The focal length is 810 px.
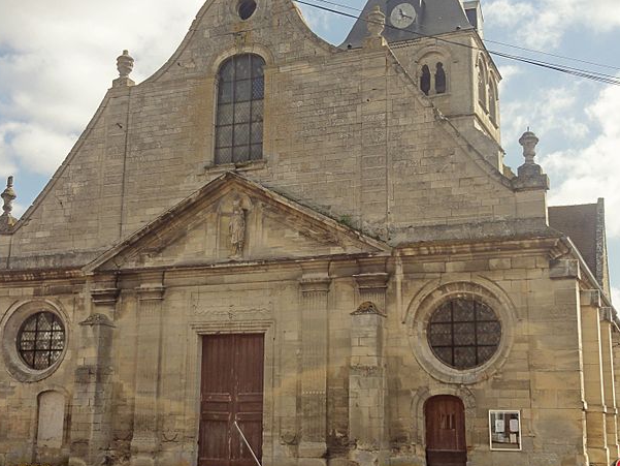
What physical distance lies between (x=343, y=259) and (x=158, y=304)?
4876mm

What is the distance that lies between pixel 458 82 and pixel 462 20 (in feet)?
7.95

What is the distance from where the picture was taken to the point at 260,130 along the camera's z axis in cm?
2006

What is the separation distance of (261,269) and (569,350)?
6.91 metres

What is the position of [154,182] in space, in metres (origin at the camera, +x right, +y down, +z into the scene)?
(-3.94, -1.28, 20.55)

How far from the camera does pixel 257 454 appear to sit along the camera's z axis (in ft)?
58.9

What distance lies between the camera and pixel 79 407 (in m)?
19.1

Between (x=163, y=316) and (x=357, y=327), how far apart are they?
5226mm

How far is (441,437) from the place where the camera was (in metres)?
16.6

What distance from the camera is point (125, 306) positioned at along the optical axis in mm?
19938

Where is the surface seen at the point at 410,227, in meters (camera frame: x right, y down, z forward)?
(2.16, -0.11, 17.50)

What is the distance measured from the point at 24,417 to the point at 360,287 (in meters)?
9.39

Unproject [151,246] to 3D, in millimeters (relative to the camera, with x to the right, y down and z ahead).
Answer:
(-3853, 322, 19748)

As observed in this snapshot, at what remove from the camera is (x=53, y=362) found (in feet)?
68.2

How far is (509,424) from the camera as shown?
15877 mm

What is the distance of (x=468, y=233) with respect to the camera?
55.4ft

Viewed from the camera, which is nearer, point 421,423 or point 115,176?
point 421,423

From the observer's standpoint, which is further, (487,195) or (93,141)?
(93,141)

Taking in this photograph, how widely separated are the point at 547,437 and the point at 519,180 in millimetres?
5133

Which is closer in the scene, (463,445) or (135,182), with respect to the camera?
(463,445)

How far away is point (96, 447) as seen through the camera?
18.9 m
